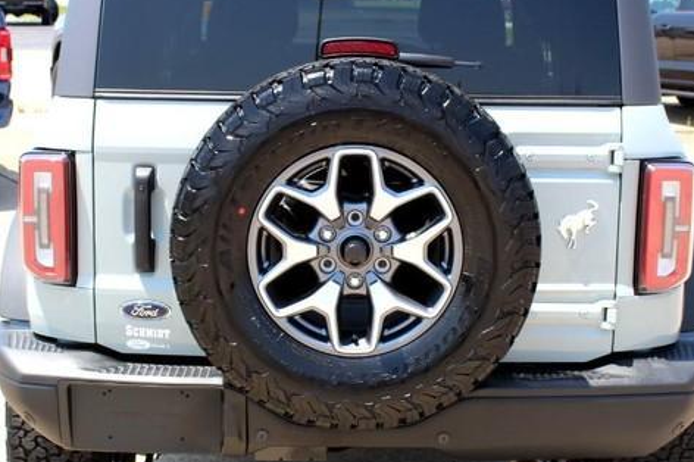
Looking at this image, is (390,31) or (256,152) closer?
(256,152)

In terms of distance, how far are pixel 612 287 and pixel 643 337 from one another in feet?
0.56

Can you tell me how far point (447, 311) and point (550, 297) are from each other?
0.44 meters

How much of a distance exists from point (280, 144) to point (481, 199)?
49 cm

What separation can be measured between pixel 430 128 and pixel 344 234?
332 mm

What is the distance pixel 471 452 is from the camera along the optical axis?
3287mm

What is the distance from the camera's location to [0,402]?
16.6 ft

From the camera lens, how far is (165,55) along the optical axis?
3.44 meters

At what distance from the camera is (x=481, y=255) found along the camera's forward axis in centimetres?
302

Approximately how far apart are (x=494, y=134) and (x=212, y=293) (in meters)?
0.77

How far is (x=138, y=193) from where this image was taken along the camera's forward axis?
330 centimetres

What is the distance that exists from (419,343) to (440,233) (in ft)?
0.89

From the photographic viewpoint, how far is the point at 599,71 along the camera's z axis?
3.43 m

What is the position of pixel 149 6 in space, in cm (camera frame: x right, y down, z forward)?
(-54, -61, 346)

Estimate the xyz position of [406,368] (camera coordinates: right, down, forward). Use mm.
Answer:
(143, 330, 3053)

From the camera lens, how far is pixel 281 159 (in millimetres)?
2992

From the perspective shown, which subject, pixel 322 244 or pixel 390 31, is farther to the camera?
pixel 390 31

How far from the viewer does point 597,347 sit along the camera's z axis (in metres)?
3.41

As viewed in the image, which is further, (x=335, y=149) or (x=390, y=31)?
(x=390, y=31)

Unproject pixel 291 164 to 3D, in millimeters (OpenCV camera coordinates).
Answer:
(-131, -159, 3010)

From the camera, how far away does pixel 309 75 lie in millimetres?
2970
